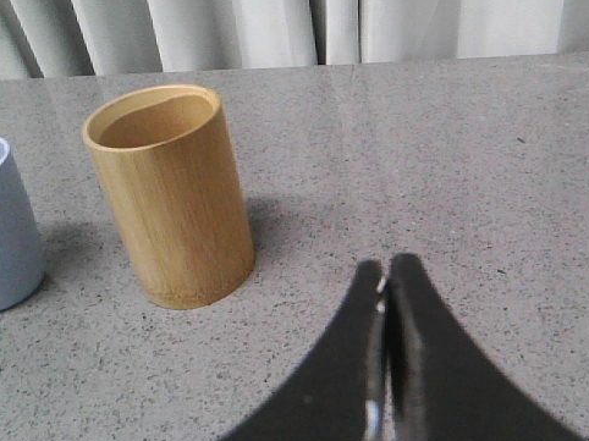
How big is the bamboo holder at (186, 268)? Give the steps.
Physical span ≈ 14.6 cm
Opposite edges: (145, 89), (195, 306)
Span in pixels = √((195 - 145)² + (306 - 89)²) = 223 px
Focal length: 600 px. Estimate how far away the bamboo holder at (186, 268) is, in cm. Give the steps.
Depth = focal length × physical span / span in pixels = 600 × 14.6 / 223 = 39.3 cm
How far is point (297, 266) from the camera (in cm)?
43.2
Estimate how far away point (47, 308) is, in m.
0.411
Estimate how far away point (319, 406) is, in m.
0.068
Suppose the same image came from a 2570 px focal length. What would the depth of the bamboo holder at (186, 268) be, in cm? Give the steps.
Depth = focal length × physical span / span in pixels = 2570 × 14.6 / 223 = 168.3 cm
